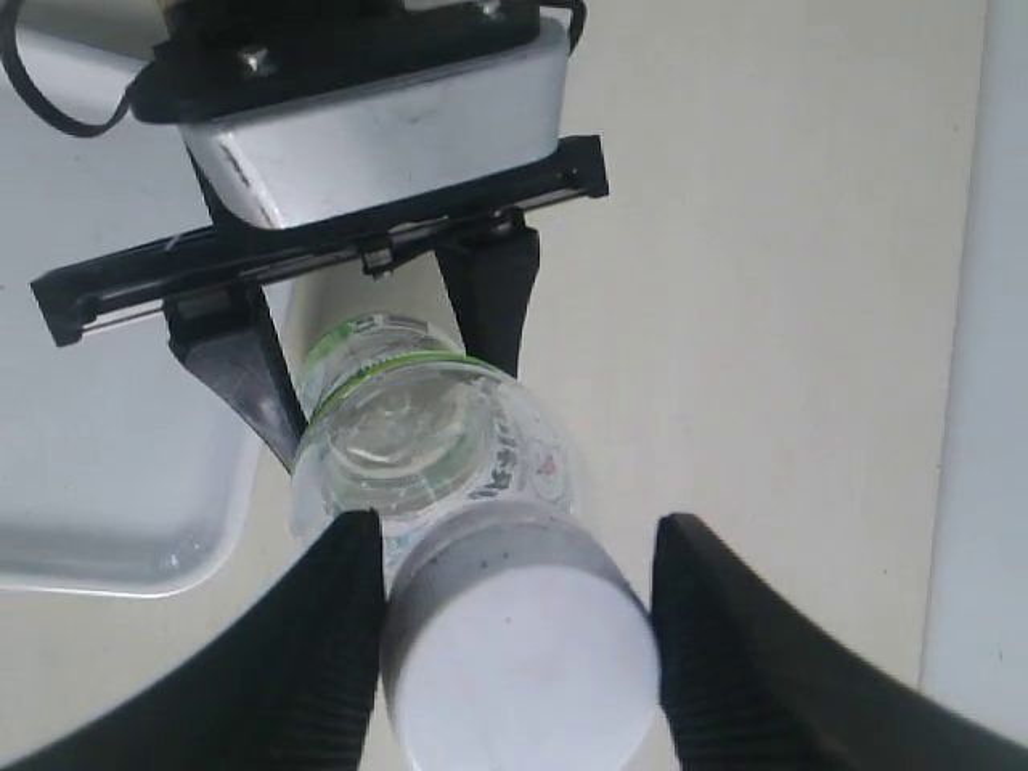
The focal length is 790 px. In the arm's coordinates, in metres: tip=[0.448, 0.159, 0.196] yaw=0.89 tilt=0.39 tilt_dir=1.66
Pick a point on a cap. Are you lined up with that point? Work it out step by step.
Cap: at (522, 652)
Spot straight below the gripper: (355, 385)
Gap right in the image ≈ -0.007 m (as if seen from straight overhead; perspective puts the point's pixel right of the landing spot)
Gap up in the image ≈ -0.001 m
Image right, in the arm's axes = (cos(yaw), sin(yaw)) = (cos(0.89), sin(0.89)) = (0.629, 0.777)
Image up, in the arm's axes = (-sin(yaw), cos(yaw)) = (-0.777, 0.629)
Move = gap right × image right + gap up × image up = -0.007 × (0.629, 0.777) + (-0.001) × (-0.777, 0.629) = (-0.004, -0.006) m
New position = tip + move = (0.448, 0.159) + (-0.004, -0.006) = (0.444, 0.153) m
Length of the move = √((-0.004)² + (-0.006)²) = 0.007 m
Lined up (within 0.02 m)? 0.007 < 0.02, so yes
